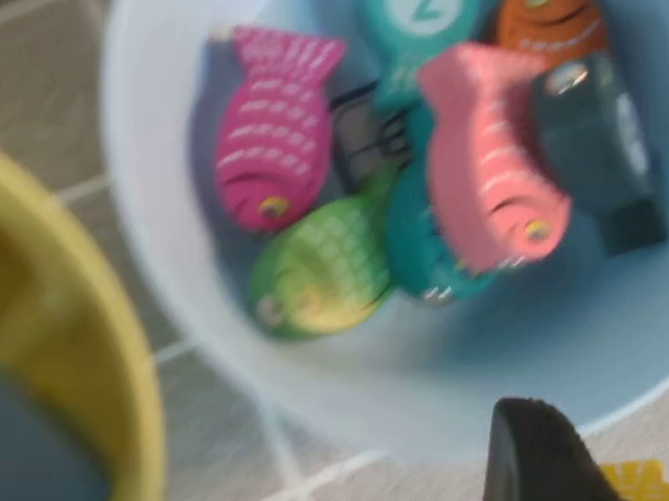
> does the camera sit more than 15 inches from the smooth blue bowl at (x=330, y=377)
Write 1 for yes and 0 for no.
0
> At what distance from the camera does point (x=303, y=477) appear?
0.193 meters.
